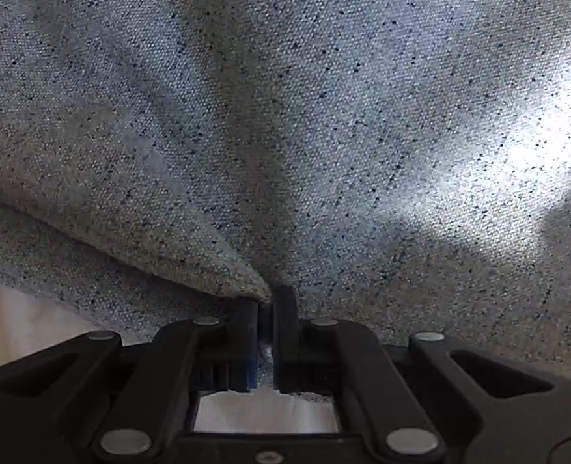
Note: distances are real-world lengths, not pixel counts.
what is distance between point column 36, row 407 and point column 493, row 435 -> 7 cm.
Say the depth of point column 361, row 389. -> 8 cm.
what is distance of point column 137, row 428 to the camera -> 6 cm.
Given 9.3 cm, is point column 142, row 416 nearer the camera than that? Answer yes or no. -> Yes.
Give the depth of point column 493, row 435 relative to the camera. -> 6 cm.
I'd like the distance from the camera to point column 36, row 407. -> 6 cm.
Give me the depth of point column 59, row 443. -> 6 cm.
